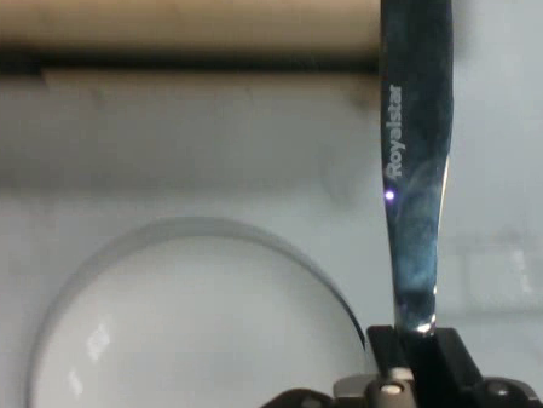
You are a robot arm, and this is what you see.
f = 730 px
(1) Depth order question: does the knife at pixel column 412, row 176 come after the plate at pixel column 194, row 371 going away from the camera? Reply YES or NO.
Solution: NO
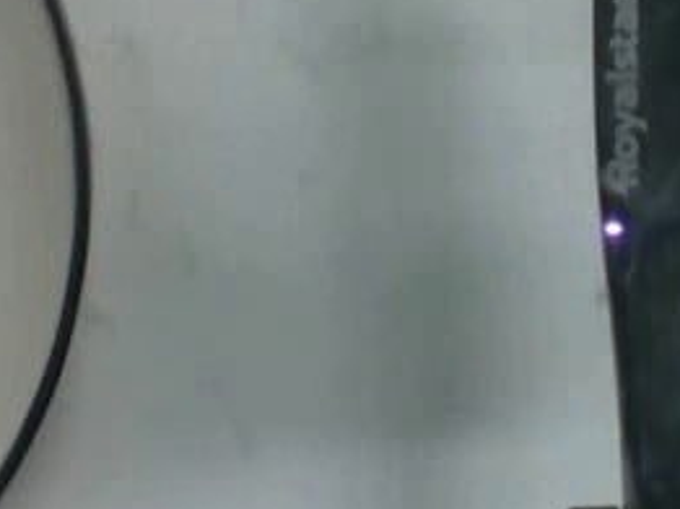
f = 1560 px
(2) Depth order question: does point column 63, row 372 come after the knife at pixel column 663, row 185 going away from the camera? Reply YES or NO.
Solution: YES
